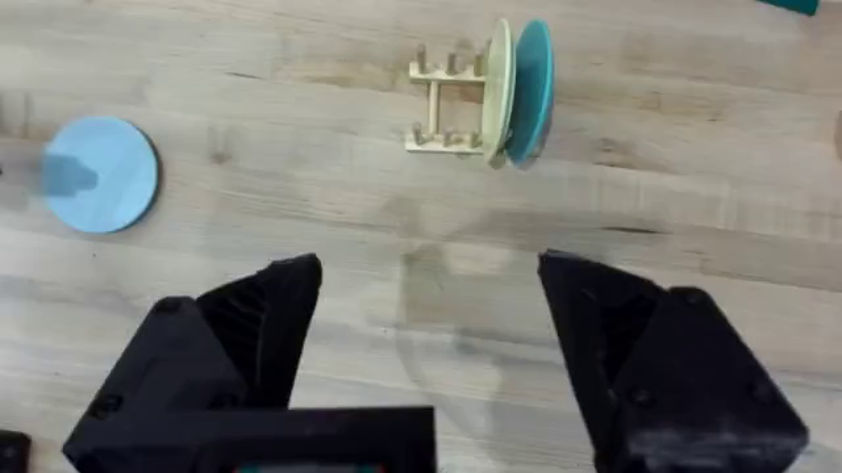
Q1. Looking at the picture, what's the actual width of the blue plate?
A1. About 0.119 meters across.

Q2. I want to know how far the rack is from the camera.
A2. Roughly 0.465 meters.

